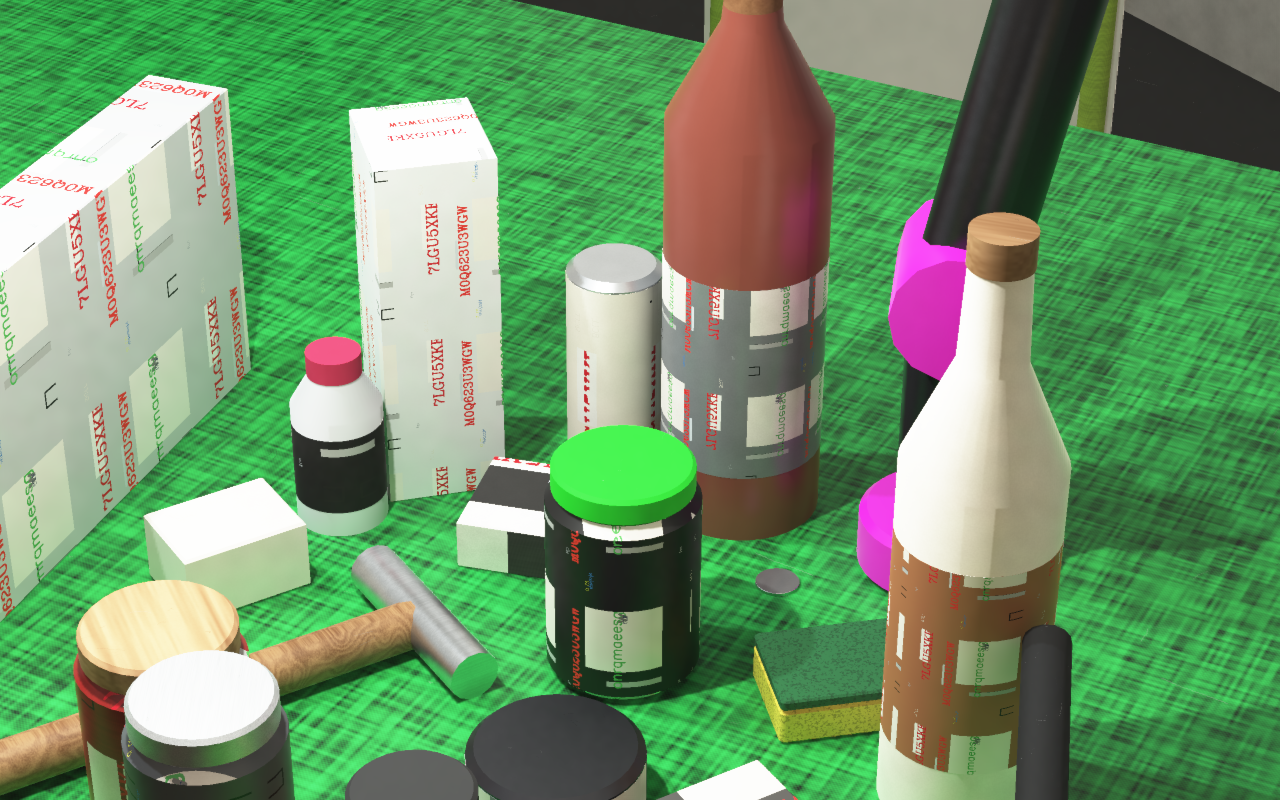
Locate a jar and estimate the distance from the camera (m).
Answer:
[206, 731], 1.074 m

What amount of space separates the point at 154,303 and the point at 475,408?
0.615 feet

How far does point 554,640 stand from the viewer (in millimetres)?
1323

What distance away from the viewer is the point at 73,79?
1.951 m

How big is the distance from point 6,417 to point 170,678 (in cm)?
29.0

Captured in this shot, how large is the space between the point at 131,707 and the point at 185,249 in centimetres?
45.5

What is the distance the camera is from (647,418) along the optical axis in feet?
4.795

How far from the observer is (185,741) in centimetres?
107.0

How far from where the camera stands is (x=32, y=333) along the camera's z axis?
1.351 metres

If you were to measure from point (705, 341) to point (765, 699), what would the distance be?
19.4 centimetres

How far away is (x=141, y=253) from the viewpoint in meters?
1.442

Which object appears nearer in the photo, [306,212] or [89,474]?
[89,474]

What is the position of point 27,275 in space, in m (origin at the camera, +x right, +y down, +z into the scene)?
(-0.308, -0.063, 1.336)

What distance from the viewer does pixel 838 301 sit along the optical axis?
5.484ft

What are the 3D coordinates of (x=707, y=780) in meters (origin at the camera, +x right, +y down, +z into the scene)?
(0.031, 0.176, 1.230)

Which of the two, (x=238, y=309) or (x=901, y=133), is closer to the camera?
(x=238, y=309)

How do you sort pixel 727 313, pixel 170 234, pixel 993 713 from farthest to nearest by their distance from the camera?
pixel 170 234
pixel 727 313
pixel 993 713

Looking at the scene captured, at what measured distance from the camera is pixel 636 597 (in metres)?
1.285

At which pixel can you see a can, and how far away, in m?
(613, 338), 1.427 m
